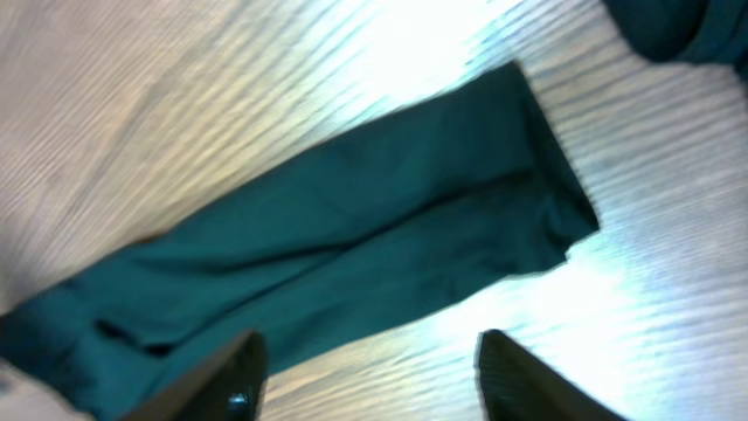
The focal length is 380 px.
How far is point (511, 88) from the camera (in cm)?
21.0
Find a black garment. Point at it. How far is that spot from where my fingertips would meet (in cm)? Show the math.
Where the fingertips would meet: at (369, 348), depth: about 9.5 cm
Black garment: at (433, 205), depth: about 25.1 cm
Forward = object depth - fingertip depth = 25.1 - 9.5 = 15.6 cm
Right of the fingertips: about 4.1 cm
Down from the fingertips: about -3.7 cm
Total distance = sqrt(forward^2 + right^2 + down^2) = sqrt(15.6^2 + 4.1^2 + (-3.7)^2) = 16.5 cm
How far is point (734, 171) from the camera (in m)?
0.197
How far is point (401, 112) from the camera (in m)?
0.234
